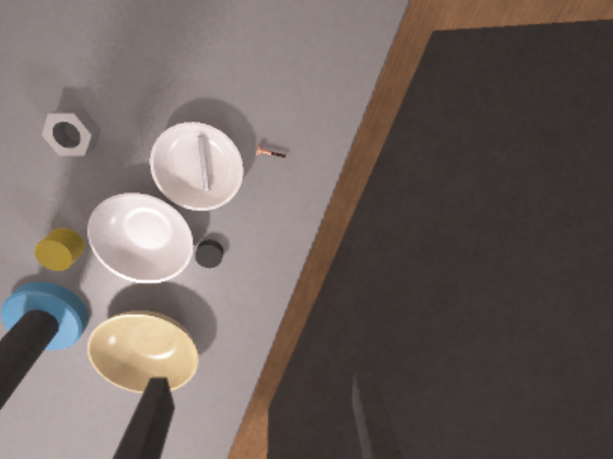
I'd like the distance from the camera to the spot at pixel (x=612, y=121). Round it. about 48 cm
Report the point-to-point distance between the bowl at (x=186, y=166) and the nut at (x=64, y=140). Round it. about 11 cm
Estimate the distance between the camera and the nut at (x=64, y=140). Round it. about 32 cm
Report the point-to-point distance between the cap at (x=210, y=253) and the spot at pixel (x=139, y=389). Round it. about 21 cm
